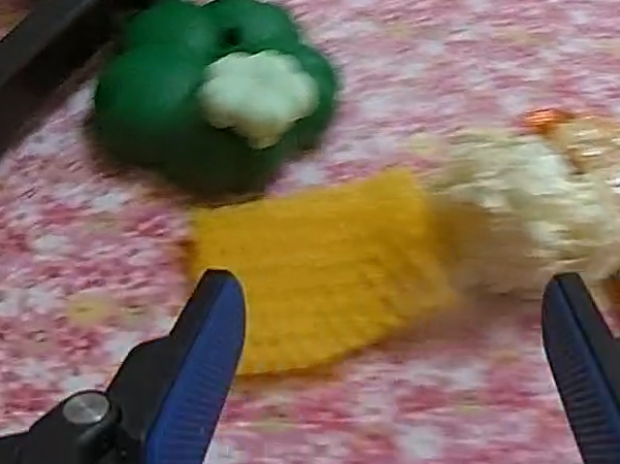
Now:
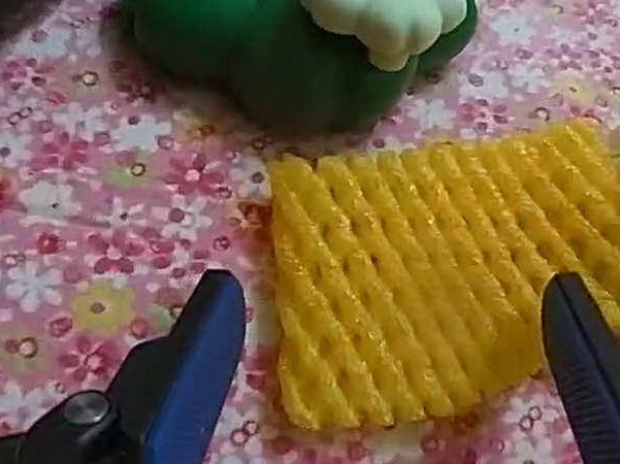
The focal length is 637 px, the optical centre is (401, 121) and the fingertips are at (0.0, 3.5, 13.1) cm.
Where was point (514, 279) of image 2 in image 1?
[353, 281]
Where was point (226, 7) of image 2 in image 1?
[159, 112]
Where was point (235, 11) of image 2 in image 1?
[165, 115]
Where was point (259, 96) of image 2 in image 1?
[185, 171]
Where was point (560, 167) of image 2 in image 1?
[384, 204]
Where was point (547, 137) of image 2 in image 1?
[379, 184]
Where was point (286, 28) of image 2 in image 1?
[196, 124]
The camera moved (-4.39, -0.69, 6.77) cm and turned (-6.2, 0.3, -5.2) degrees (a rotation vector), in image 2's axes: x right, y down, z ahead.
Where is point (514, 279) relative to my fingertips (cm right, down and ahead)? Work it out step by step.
Same point in image 1: (353, 281)
Lens distortion: small
With the camera's turn undone = (353, 281) rotated by (6.2, -0.3, 5.2) degrees = (340, 205)
Shift in x = 340 - 514 = -174 px
Pixels from centre = 340 - 401 = -61 px
Depth = (focal length · move right - pixels from centre · move ahead) / shift = (637 · (-4.39) - (-61) · 6.77) / (-174) = (-2796.43 - (-412.97)) / (-174) = -2383.46 / (-174) = 13.7 cm
Right of the camera = (x - centre x) · depth / focal length = (514 - 401) · 13.7 / 637 = 2.4 cm
Down from the camera = (y - centre y) · depth / focal length = (279 - 121) · 13.7 / 637 = 3.4 cm
Offset = (right, down, depth) - fingertips = (2.4, 3.4, 13.7) - (0.0, 3.5, 13.1) = (2.4, -0.1, 0.6) cm
If I closed now, would that point be between the fingertips? maybe
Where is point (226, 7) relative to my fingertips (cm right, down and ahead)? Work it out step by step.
Same point in image 1: (159, 112)
Lens distortion: too large to triangulate
Depth ≈ 13.9 cm
Right of the camera ≈ -4.0 cm
Down from the camera ≈ -2.6 cm
Offset = (right, down, depth) - fingertips = (-4.0, -2.6, 13.9) - (0.0, 3.5, 13.1) = (-4.0, -6.1, 0.8) cm
If I closed now, would that point be between the fingertips? no
